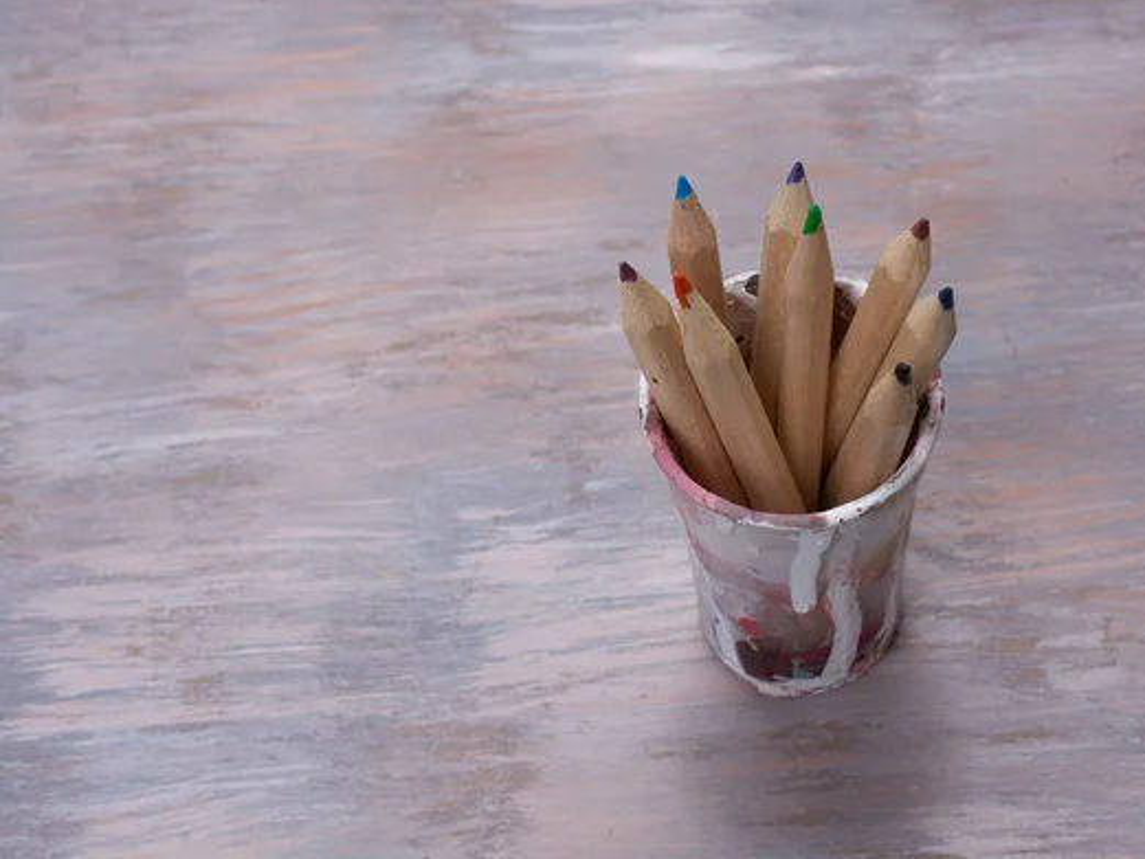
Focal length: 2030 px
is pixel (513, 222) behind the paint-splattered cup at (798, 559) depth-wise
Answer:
yes
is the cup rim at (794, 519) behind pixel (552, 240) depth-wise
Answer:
no
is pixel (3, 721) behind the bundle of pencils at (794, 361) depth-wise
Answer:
yes
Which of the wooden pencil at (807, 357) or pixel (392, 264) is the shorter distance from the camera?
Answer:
the wooden pencil at (807, 357)
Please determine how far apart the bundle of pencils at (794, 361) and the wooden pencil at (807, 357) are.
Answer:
0.3 cm
